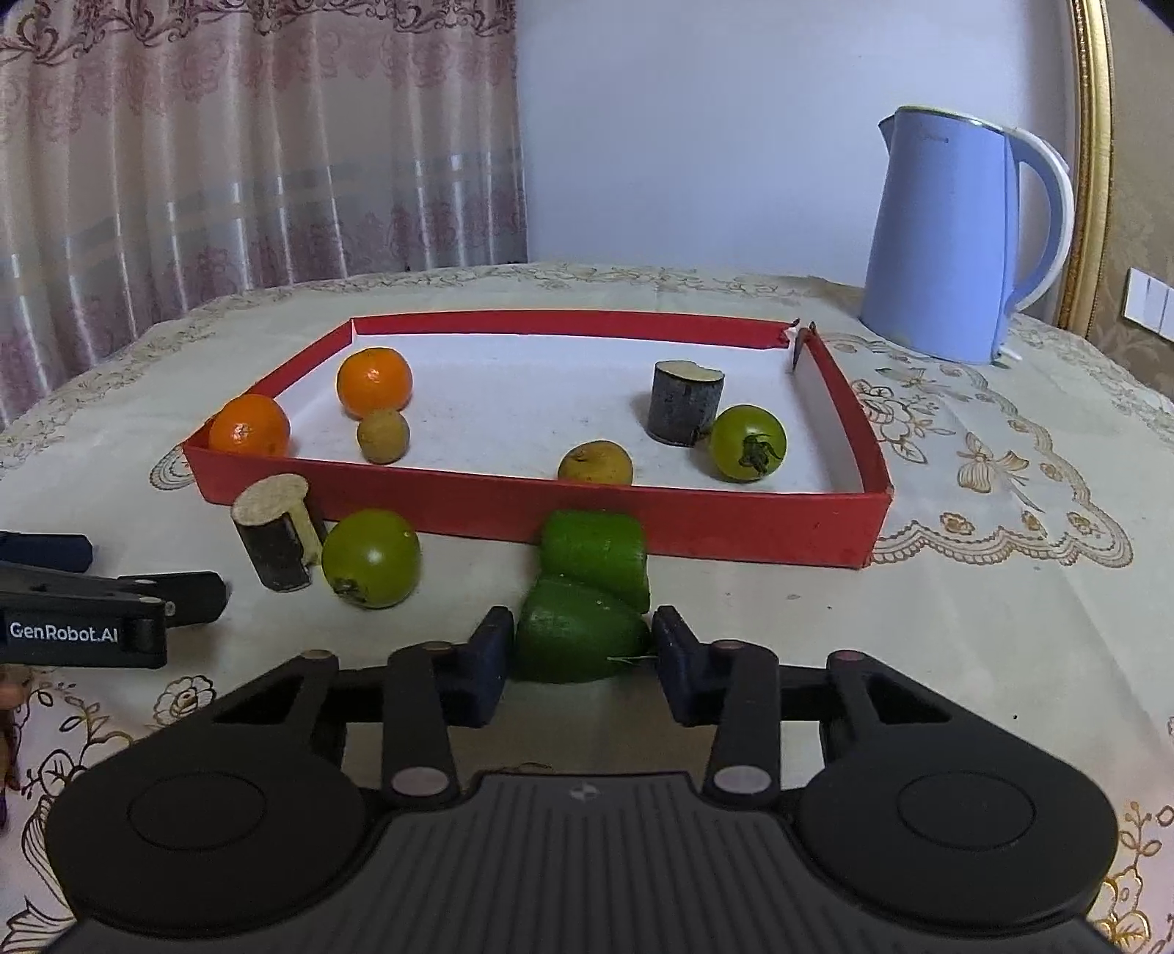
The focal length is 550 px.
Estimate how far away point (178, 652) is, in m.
0.155
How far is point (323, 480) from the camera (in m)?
0.201
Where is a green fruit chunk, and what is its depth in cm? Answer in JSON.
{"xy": [577, 634], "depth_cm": 14.2}
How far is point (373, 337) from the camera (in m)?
0.365
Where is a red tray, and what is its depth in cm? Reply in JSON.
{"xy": [821, 521], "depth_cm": 17.9}
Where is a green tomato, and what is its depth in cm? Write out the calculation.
Location: (748, 439)
Opposite edges: (708, 443), (786, 443)
Span in the image = 786 - 708 = 78 px
Physical span ~ 3.4 cm
Depth = focal length * physical span / span in the image = 550 * 3.4 / 78 = 24.0 cm
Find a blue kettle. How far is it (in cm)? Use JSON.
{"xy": [943, 293], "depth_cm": 37.9}
